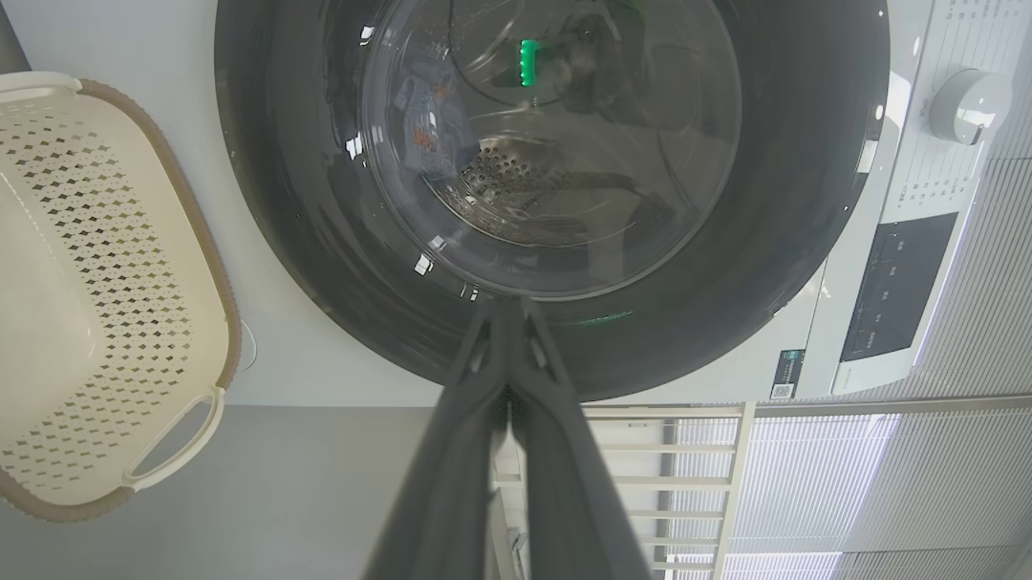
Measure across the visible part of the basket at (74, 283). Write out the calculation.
True size: about 30.6 cm
Edge pixels: (74, 79), (74, 520)
Apparent size = 520 - 79 = 441 px
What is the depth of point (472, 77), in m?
0.380
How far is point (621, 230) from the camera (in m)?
0.407
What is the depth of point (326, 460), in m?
0.882
